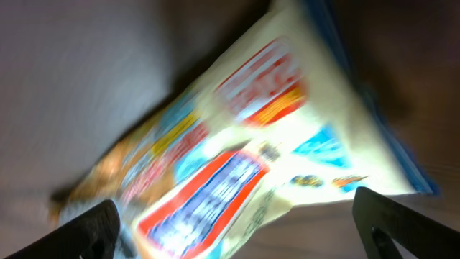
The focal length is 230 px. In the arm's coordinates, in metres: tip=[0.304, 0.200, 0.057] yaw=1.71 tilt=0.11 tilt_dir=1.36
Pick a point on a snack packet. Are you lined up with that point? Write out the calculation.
Snack packet: at (266, 144)
Going straight down, the gripper lands at: (220, 155)
Error right in the picture ~ 0.025 m
Error up in the picture ~ 0.007 m
Picture right, in the arm's axes = (cos(yaw), sin(yaw)) = (cos(1.71), sin(1.71)) = (-0.139, 0.990)
Picture up, in the arm's axes = (-sin(yaw), cos(yaw)) = (-0.990, -0.139)
Move = error right * picture right + error up * picture up = 0.025 * (-0.139, 0.990) + 0.007 * (-0.990, -0.139) = (-0.010, 0.024) m
Target = tip + move = (0.304, 0.200) + (-0.010, 0.024) = (0.294, 0.224) m
Distance to move = sqrt((-0.010)**2 + 0.024**2) = 0.026 m
Lined up (within 0.02 m)? 0.026 >= 0.02, so no
